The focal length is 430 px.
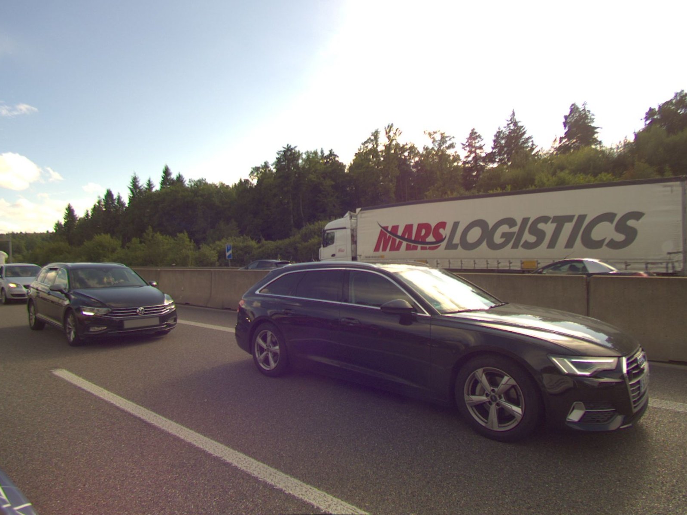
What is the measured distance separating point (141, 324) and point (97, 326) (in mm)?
691

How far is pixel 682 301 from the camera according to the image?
20.2 ft

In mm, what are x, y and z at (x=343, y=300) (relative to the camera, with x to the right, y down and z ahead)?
(-2, 467, 4833)

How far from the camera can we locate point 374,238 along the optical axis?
72.9 ft

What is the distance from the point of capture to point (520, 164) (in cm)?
6450

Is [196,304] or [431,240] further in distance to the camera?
[431,240]

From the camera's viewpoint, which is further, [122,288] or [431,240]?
[431,240]

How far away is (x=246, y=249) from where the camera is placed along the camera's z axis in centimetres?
6287

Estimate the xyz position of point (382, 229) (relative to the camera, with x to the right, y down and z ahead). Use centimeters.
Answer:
(198, -139, 2191)

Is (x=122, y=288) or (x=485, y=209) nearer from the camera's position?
(x=122, y=288)

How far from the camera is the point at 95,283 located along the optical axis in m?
10.1

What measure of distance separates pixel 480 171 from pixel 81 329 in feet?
207

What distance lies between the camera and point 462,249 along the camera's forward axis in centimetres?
1916

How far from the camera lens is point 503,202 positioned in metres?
18.1

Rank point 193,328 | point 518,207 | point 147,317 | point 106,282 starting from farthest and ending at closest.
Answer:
point 518,207 → point 193,328 → point 106,282 → point 147,317

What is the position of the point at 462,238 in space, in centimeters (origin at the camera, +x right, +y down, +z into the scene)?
(528, -82, 1920)

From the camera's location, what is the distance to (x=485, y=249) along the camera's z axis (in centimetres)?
1857

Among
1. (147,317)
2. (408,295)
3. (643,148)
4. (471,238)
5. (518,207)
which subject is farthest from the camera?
(643,148)

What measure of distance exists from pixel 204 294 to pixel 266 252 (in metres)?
41.7

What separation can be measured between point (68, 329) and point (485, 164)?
208ft

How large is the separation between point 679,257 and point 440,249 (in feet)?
27.9

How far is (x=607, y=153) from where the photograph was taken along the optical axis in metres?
50.5

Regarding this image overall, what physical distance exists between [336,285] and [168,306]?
4559mm
